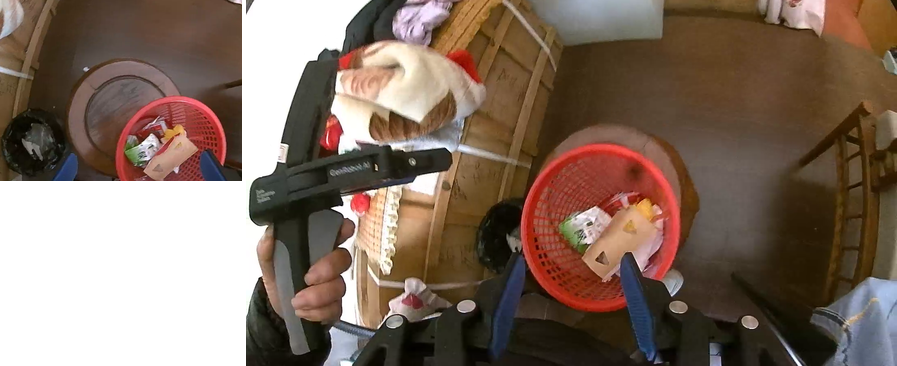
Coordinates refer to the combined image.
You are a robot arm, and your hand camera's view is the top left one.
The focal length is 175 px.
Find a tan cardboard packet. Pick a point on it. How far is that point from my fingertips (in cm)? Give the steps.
Where the fingertips would meet: pixel (138, 151), depth ~ 13.1 cm
Tan cardboard packet: pixel (171, 155), depth ~ 36.7 cm
Forward = object depth - fingertip depth = 36.7 - 13.1 = 23.6 cm
Right of the fingertips ~ 7.2 cm
Down from the fingertips ~ 7.4 cm
Straight-line distance = sqrt(forward**2 + right**2 + down**2) = sqrt(23.6**2 + 7.2**2 + 7.4**2) = 25.8 cm
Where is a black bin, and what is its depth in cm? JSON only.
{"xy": [33, 141], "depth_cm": 64.6}
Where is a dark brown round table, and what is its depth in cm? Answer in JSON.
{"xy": [113, 108], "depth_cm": 45.9}
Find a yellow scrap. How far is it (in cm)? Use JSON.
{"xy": [174, 131], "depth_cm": 39.3}
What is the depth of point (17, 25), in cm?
34.1
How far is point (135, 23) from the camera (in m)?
0.91
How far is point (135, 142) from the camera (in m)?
0.38
